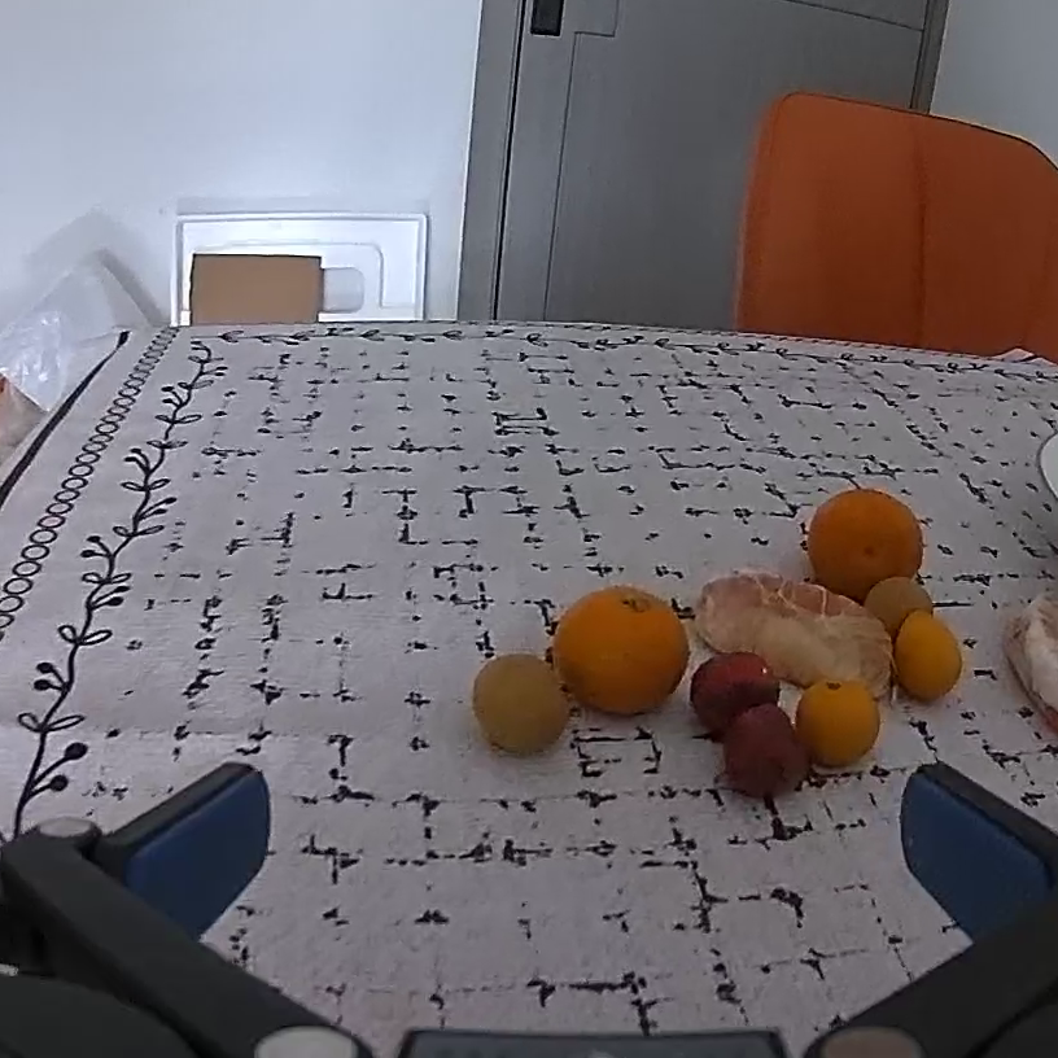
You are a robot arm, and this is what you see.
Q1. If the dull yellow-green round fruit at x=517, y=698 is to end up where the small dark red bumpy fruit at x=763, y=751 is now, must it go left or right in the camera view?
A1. right

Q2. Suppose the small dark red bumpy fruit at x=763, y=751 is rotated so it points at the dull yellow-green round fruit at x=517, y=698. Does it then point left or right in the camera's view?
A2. left

